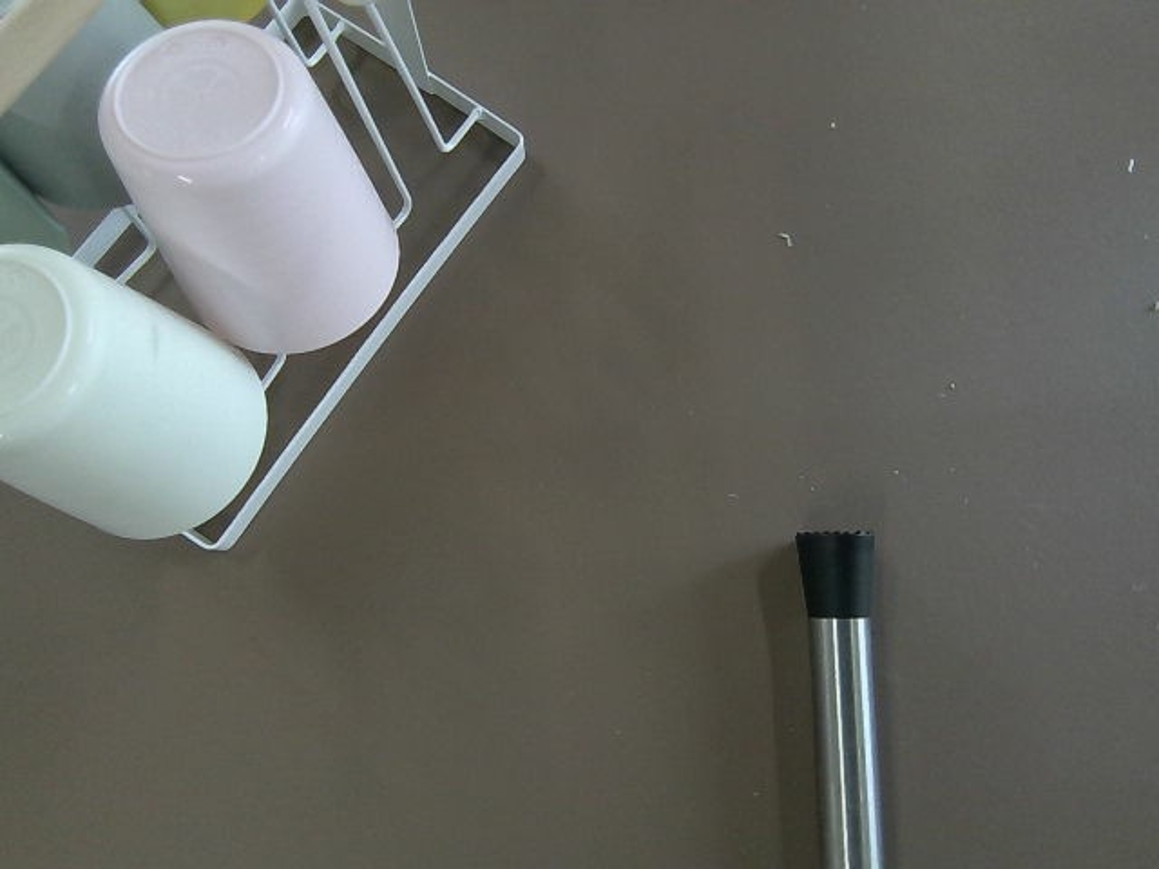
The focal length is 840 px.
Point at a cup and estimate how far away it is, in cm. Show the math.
Location: (131, 415)
Edge pixels: (52, 506), (154, 302)
Size in pixels = √((154 - 52)² + (506 - 302)²) = 228 px
True size ≈ 6.4 cm
Depth = focal length · true size / size in pixels = 840 · 6.4 / 228 = 23.6 cm
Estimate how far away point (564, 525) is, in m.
0.37
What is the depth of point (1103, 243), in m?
0.40
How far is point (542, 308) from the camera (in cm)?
38.4
